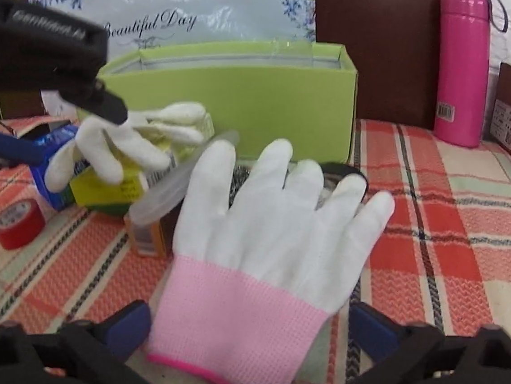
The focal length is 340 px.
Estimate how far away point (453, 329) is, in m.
0.153
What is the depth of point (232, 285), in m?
0.155
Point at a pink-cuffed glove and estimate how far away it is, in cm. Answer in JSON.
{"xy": [261, 271], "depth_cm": 15.7}
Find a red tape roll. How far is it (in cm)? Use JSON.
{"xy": [18, 224], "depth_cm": 21.3}
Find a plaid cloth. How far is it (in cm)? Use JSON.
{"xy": [473, 249], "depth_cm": 20.1}
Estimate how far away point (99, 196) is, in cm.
20.9
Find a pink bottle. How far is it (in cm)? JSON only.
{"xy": [466, 19], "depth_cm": 25.7}
